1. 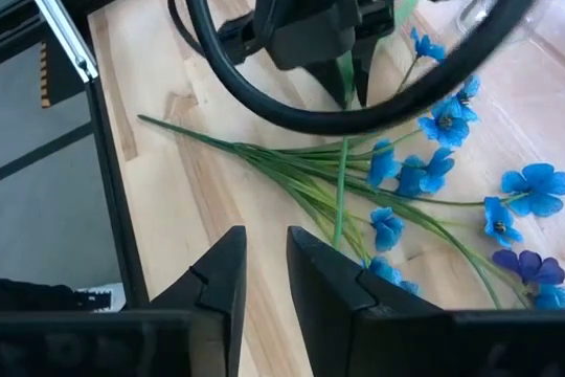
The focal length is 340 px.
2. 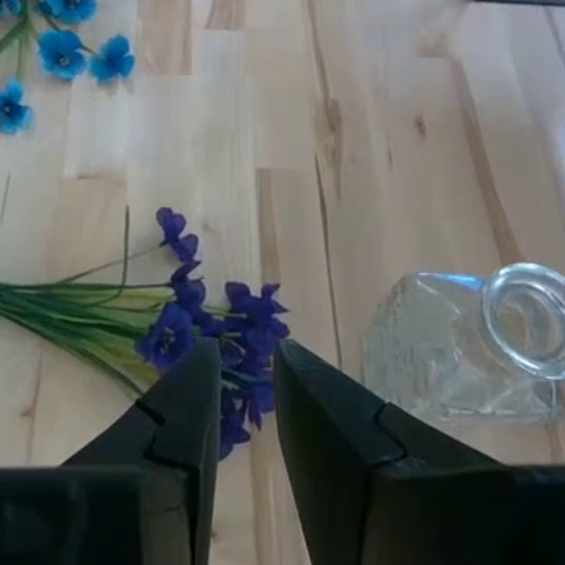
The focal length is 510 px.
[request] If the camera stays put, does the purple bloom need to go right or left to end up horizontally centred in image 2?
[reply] right
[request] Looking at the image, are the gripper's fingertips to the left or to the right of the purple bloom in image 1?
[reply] left
